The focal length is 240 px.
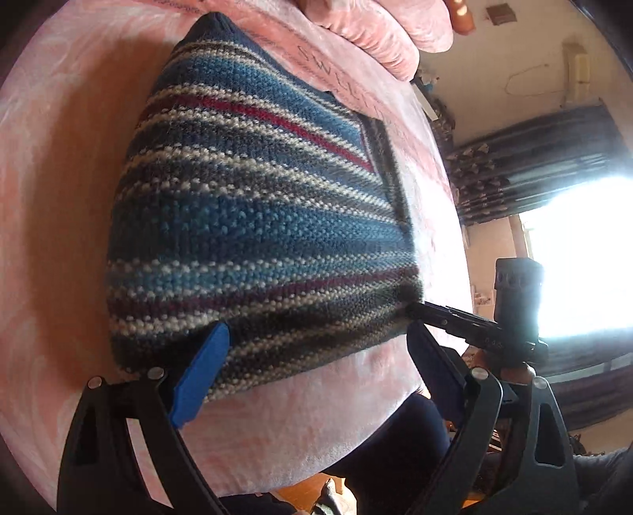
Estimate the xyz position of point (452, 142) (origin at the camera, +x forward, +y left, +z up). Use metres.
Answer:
(2.156, -1.494, 1.305)

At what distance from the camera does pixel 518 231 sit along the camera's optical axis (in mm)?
1741

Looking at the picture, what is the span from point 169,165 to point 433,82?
7.074ft

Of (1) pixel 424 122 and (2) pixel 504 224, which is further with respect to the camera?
(2) pixel 504 224

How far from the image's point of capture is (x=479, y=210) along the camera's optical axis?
6.452 feet

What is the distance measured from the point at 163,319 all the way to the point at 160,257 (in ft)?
0.077

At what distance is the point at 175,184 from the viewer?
8.0 centimetres

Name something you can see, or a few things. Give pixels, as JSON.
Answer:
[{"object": "bright window", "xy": [585, 258]}, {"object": "pink blanket", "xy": [47, 197]}, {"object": "folded knitted sweater", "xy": [257, 206]}]

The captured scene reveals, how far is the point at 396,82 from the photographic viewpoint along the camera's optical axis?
0.580 meters

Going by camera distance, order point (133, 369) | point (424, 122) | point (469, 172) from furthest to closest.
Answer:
point (469, 172) → point (424, 122) → point (133, 369)

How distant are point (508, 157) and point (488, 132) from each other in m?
0.393

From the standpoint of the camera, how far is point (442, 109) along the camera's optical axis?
5.700 ft

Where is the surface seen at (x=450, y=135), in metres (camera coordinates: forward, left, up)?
(2.011, -1.380, 1.297)

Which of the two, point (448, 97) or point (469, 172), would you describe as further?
point (469, 172)

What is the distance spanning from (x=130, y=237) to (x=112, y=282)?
1.9 cm

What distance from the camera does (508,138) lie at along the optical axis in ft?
5.599

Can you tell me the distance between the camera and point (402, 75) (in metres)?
0.661

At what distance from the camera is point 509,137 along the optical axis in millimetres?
1702
